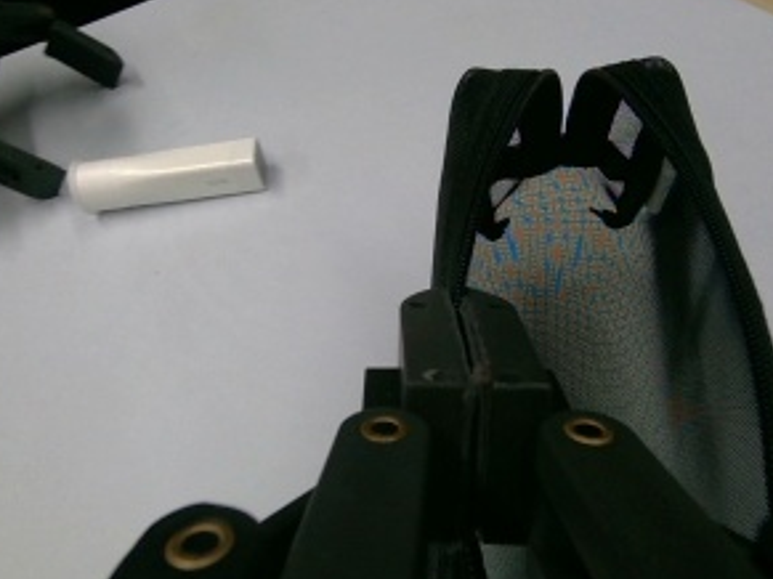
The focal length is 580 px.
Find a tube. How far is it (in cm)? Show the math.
Pixel: (168, 176)
Edges: (67, 191), (262, 163)
Size in the image = √((262 − 67)² + (191 − 163)²) = 197 px
Actual size ≈ 9.3 cm
Distance = focal length × actual size / size in the image = 580 × 9.3 / 197 = 27.4 cm
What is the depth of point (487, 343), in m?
0.088
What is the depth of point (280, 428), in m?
0.209
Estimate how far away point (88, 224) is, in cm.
28.5
